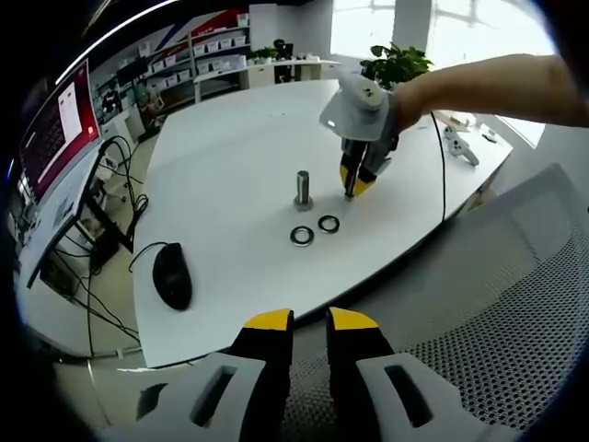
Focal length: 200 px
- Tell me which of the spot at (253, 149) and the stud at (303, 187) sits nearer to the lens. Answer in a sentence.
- The stud at (303, 187) is in front.
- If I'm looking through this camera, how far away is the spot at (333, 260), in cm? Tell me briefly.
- Maybe 27.4 cm.
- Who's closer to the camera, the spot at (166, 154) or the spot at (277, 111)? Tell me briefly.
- Closer: the spot at (166, 154)
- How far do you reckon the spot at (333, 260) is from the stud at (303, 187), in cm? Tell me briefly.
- Somewhere around 11.8 cm.
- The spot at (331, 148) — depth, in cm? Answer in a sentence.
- The depth is 45.4 cm.
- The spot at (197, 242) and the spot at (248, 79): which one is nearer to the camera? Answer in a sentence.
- The nearer one is the spot at (197, 242).
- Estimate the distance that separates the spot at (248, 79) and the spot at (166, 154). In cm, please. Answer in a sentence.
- I'd say 235.8 cm.
